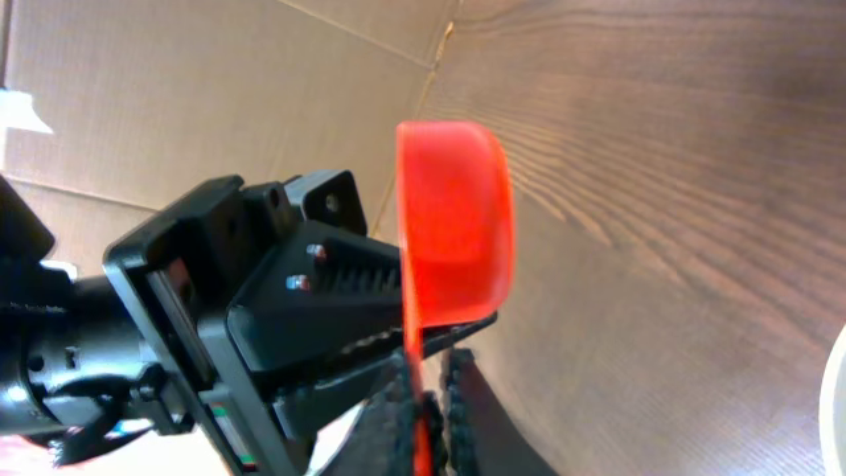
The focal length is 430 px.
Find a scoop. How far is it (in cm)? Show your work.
Location: (454, 185)
Endpoints: (403, 261), (513, 256)
Size in pixels = √((513 - 403)² + (261 - 256)²) = 110 px
Physical size ≈ 2.5 cm
Distance from the camera = focal length × physical size / size in pixels = 430 × 2.5 / 110 = 9.8 cm
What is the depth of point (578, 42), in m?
0.47
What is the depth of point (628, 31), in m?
0.41
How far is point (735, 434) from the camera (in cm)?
26.5
